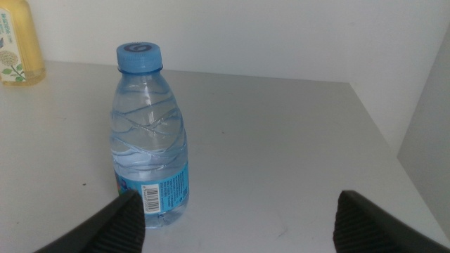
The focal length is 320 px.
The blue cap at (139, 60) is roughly 1.2 in across.
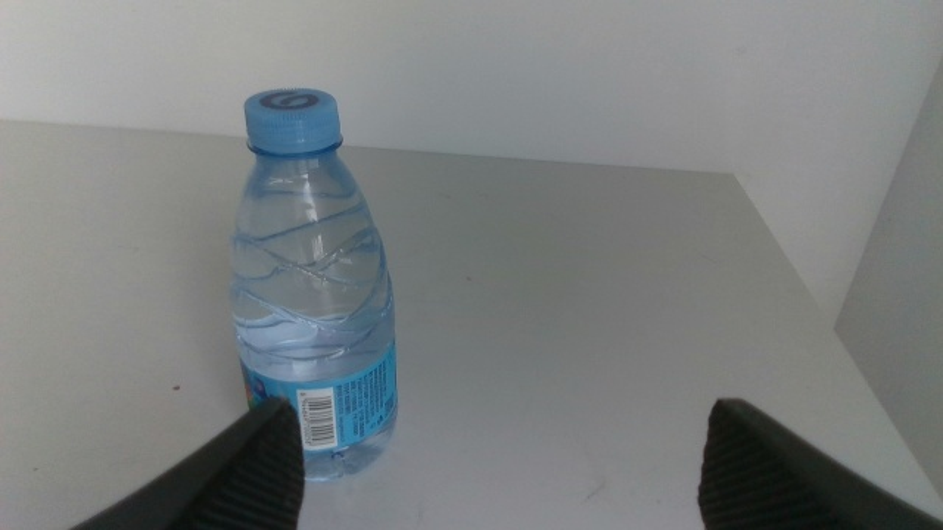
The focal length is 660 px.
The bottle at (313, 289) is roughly 2.4 in across.
